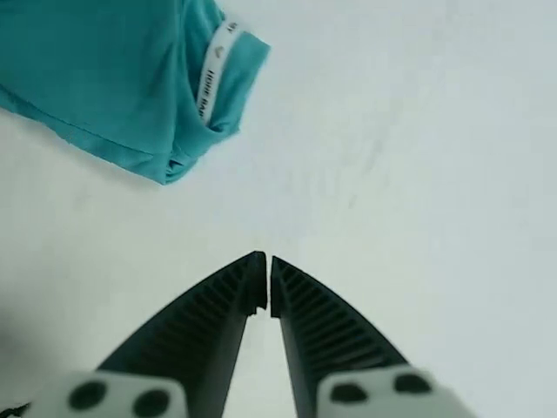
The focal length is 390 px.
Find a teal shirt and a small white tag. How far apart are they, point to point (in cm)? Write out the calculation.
Teal shirt: at (105, 71), depth ≈ 20.0 cm
Small white tag: at (229, 30), depth ≈ 20.7 cm
Offset in the image plane ≈ 6.6 cm
Depth offset = 20.7 − 20.0 = 0.7 cm
Total distance = √(offset in the image plane² + depth offset²) = √(6.6² + 0.7²) = 6.6 cm
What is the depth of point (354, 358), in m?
0.086
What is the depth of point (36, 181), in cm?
21.0
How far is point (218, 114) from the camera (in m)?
0.212
